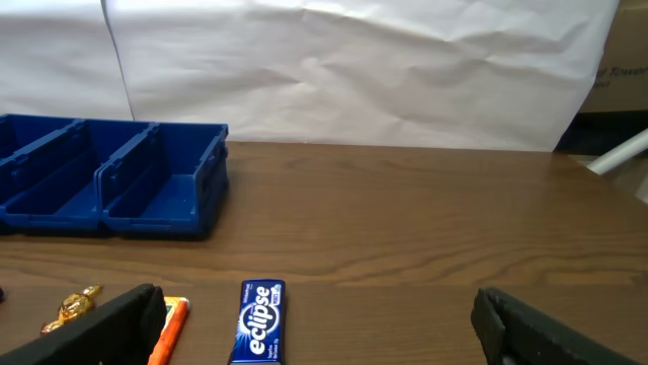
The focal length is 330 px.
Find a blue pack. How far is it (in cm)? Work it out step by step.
Pixel: (257, 349)
Endpoints: (238, 321), (282, 322)
Size in pixels = sqrt((282 - 238)**2 + (322 - 321)**2) = 44 px
True size ~ 3.5 cm
Depth = focal length * true size / size in pixels = 330 * 3.5 / 44 = 26.2 cm
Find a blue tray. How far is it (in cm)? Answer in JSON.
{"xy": [129, 176], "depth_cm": 37.6}
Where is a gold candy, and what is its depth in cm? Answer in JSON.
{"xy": [77, 304], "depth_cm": 27.3}
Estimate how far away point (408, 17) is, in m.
0.523
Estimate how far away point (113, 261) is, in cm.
33.6
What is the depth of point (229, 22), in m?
0.498
